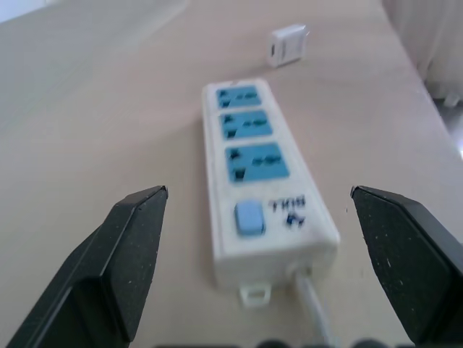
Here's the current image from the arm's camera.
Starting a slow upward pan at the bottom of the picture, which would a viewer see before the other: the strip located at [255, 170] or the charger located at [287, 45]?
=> The strip.
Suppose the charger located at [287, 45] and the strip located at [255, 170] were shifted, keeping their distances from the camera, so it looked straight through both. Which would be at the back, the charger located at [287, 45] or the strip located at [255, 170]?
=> The charger.
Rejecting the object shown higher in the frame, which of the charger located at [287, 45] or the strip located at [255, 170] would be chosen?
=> The strip.
